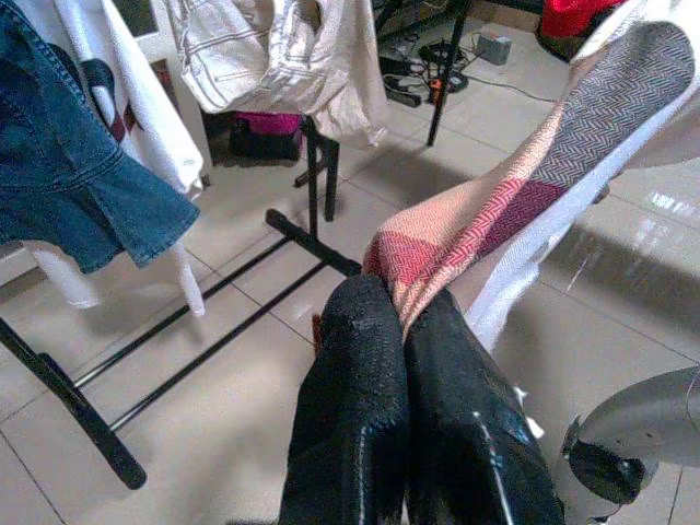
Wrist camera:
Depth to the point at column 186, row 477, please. I'd say 0.820m.
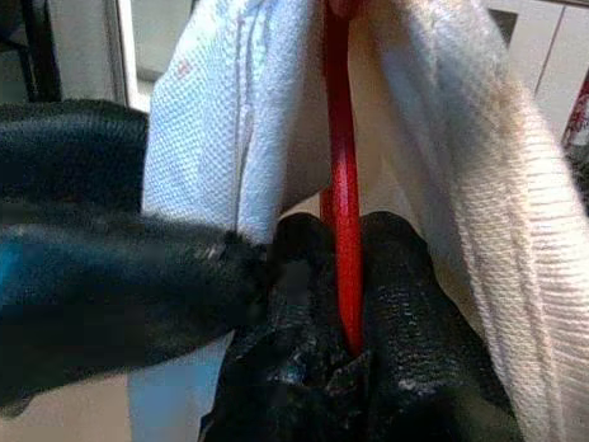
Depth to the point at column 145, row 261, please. I'd say 0.073m.
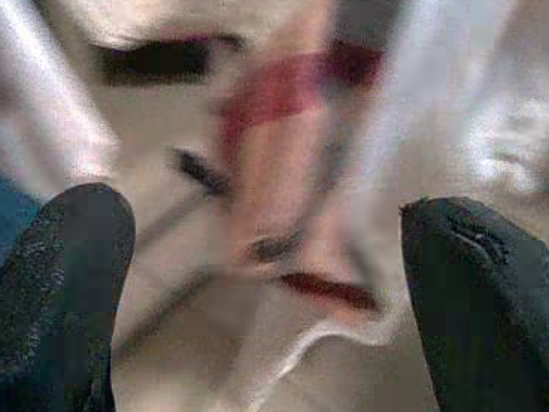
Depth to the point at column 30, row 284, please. I'd say 0.066m.
